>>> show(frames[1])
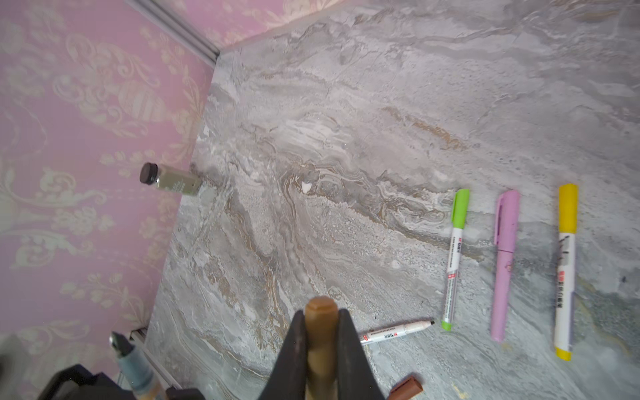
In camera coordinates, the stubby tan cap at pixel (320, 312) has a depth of 0.08 m.
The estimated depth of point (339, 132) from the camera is 0.36 m.
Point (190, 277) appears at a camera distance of 0.48 m.
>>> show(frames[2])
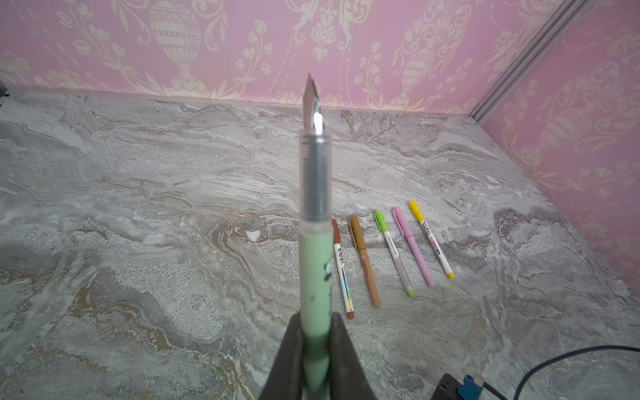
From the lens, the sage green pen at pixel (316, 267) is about 0.07 m away.
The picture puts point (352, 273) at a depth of 0.34 m.
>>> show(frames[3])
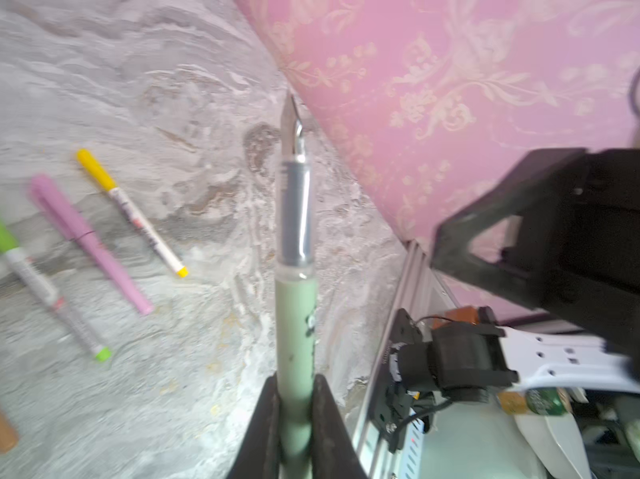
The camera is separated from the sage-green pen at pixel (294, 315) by 0.07 m.
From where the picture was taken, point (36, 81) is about 0.23 m away.
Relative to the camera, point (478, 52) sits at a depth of 0.47 m.
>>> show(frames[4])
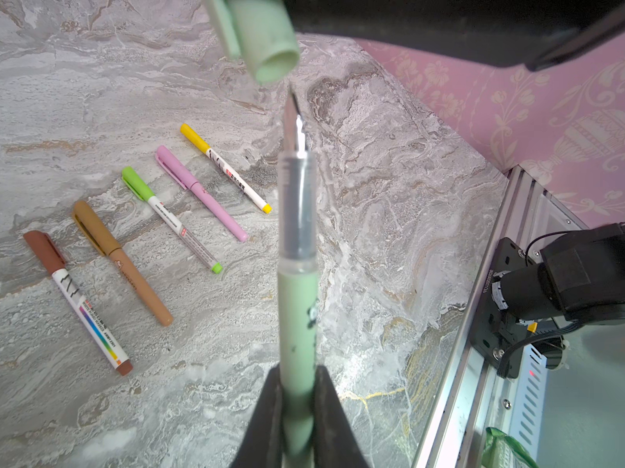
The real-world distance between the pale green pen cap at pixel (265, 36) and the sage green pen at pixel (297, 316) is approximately 0.06 m.
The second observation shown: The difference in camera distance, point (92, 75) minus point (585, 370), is 0.10 m.
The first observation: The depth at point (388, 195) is 0.30 m.
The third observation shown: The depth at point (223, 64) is 0.42 m.
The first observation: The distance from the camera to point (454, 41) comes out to 0.30 m.
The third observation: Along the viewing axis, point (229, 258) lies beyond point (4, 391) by 0.15 m.
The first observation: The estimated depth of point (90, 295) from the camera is 0.50 m.
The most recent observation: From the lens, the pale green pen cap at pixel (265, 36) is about 0.06 m away.
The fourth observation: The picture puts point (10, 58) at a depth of 0.27 m.
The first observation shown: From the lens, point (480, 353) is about 0.22 m away.
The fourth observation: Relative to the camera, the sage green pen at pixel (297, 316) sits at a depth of 0.07 m.
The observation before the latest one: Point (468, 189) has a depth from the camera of 0.58 m.
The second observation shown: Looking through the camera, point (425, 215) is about 0.44 m away.
